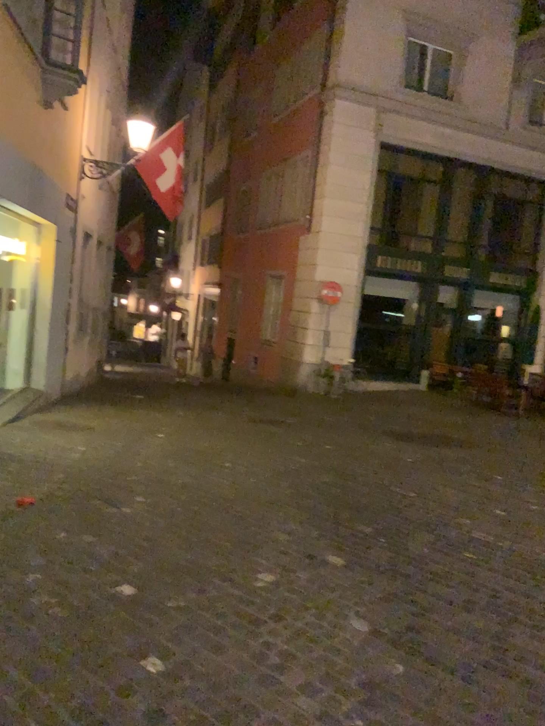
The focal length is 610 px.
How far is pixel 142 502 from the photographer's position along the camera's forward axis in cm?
453

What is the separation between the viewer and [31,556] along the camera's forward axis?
343 cm

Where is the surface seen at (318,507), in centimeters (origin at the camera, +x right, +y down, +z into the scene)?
(37, 122, 485)

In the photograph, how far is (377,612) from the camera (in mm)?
3156

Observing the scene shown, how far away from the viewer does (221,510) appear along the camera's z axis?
4551 millimetres

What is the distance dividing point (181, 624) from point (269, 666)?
496mm

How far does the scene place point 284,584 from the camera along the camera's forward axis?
3396mm

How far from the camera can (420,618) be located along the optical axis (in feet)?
10.3

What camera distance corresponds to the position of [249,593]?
128 inches

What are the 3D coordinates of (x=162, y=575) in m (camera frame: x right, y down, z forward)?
(-0.60, 1.21, 3.33)

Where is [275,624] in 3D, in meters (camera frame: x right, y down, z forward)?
(0.02, 1.30, 2.94)

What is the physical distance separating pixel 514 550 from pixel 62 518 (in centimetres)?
310

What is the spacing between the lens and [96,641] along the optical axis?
104 inches

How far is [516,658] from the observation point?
2.87 m
